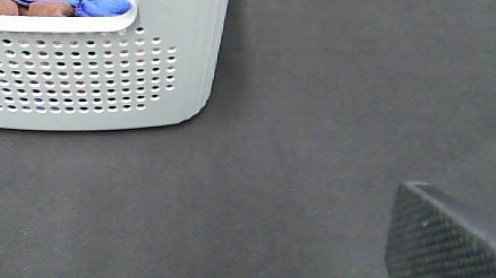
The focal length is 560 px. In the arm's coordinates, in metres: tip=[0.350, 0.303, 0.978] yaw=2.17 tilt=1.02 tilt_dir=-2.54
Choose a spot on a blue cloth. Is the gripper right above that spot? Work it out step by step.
Blue cloth: at (103, 7)
Going straight down, the gripper lands: below the image
Gap right in the image ≈ -0.042 m
Gap up in the image ≈ 0.256 m
Image right, in the arm's axes = (cos(yaw), sin(yaw)) = (cos(2.17), sin(2.17)) = (-0.564, 0.826)
Image up, in the arm's axes = (-sin(yaw), cos(yaw)) = (-0.826, -0.564)
Move = gap right × image right + gap up × image up = -0.042 × (-0.564, 0.826) + 0.256 × (-0.826, -0.564) = (-0.188, -0.179) m
Goal = tip + move = (0.350, 0.303) + (-0.188, -0.179) = (0.162, 0.124) m
Length of the move = √((-0.188)² + (-0.179)²) = 0.260 m
Lined up (within 0.02 m)? 0.260 ≥ 0.02, so no
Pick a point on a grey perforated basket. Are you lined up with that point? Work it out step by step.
Grey perforated basket: at (57, 59)
Going straight down, the gripper lands: below the image
Gap right in the image ≈ -0.065 m
Gap up in the image ≈ 0.179 m
Image right, in the arm's axes = (cos(yaw), sin(yaw)) = (cos(2.17), sin(2.17)) = (-0.564, 0.826)
Image up, in the arm's axes = (-sin(yaw), cos(yaw)) = (-0.826, -0.564)
Move = gap right × image right + gap up × image up = -0.065 × (-0.564, 0.826) + 0.179 × (-0.826, -0.564) = (-0.111, -0.155) m
Goal = tip + move = (0.350, 0.303) + (-0.111, -0.155) = (0.239, 0.148) m
Length of the move = √((-0.111)² + (-0.155)²) = 0.191 m
Lined up (within 0.02 m)? 0.191 ≥ 0.02, so no
